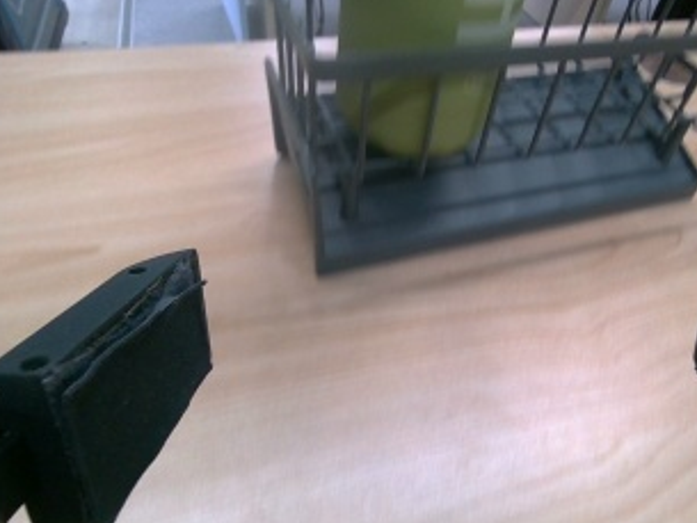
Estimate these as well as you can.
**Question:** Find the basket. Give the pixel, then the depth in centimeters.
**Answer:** 510,190, 24.8 centimetres

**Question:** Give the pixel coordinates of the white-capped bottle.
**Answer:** I can't spot any white-capped bottle.

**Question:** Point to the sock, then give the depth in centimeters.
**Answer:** I can't spot any sock.

